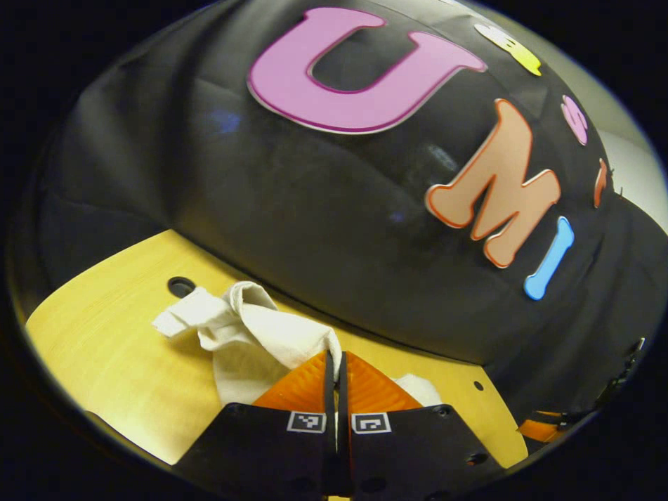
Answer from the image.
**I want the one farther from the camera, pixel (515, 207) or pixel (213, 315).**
pixel (515, 207)

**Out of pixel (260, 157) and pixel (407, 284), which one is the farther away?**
pixel (407, 284)

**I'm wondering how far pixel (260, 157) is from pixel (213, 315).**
around 25.3 centimeters

